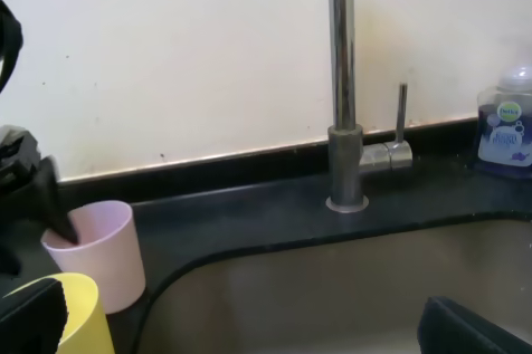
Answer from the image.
In the camera's view, shifting the gripper which way, right or left, would narrow the sideways gap to the pink cup at x=105, y=258? left
Is a small leftward camera yaw a good way to centre the tap at x=353, y=160? no
Suppose a calibration error shifted a marker from the pink cup at x=105, y=258 to the tap at x=353, y=160. In which direction is the shift, right or left? right
